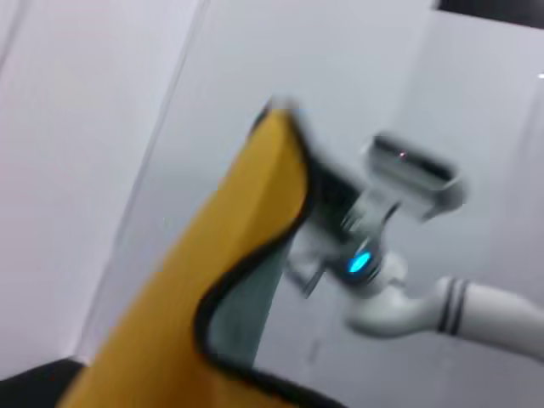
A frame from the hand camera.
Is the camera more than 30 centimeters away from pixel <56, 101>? Yes.
